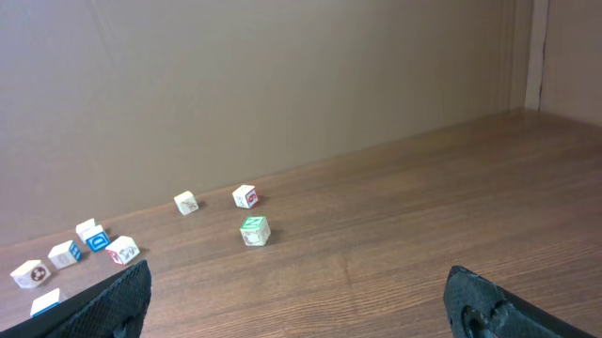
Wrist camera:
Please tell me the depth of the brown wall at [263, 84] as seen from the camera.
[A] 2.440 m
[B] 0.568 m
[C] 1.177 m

B

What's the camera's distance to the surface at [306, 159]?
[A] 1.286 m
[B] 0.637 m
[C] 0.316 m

B

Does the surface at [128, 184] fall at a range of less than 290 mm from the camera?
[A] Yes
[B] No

B

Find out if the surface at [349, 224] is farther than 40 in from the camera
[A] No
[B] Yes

A

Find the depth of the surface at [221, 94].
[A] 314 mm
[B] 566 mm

B

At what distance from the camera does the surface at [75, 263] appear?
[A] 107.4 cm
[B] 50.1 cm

B

